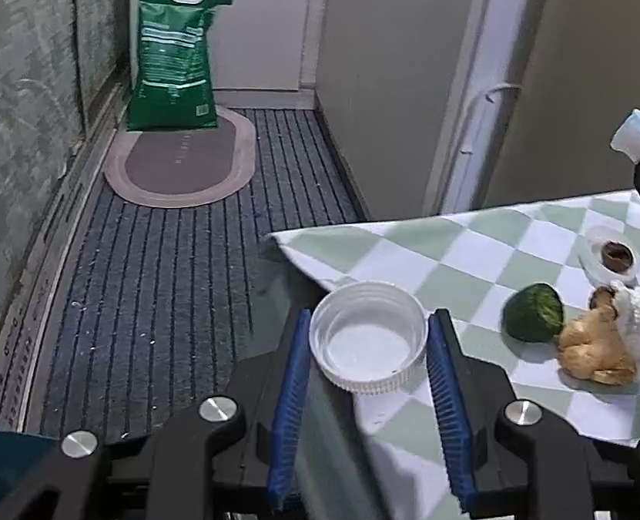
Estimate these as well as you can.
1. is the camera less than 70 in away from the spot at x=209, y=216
Yes.
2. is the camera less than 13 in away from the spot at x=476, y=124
No.
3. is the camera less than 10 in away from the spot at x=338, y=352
Yes.
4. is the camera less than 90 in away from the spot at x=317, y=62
Yes.
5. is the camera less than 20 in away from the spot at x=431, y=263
Yes.
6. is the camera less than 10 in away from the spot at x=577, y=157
No.
